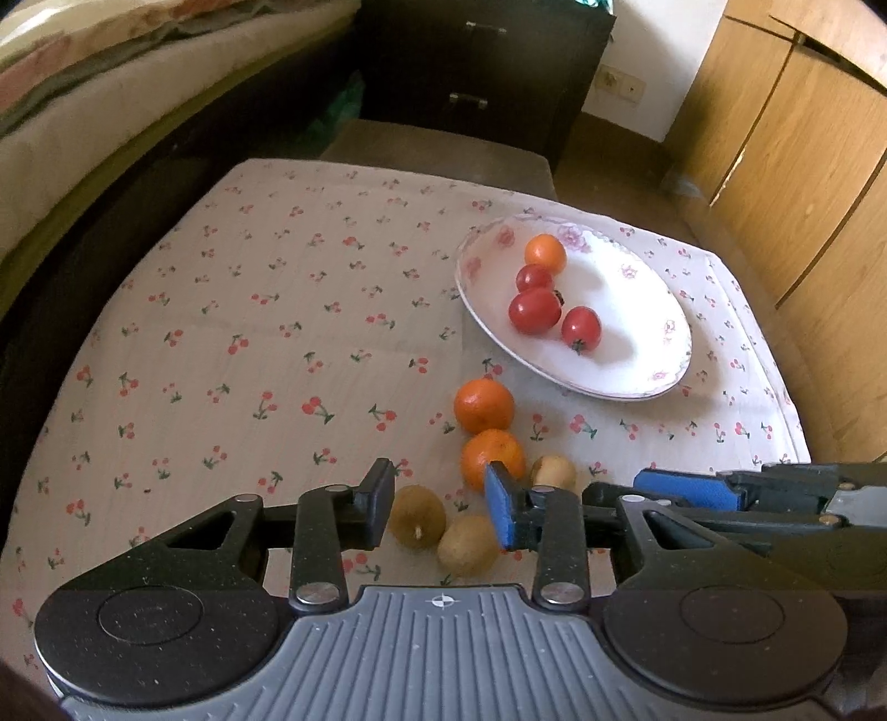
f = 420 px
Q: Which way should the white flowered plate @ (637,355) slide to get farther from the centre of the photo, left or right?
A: right
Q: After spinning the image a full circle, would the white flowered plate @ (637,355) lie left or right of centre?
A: right
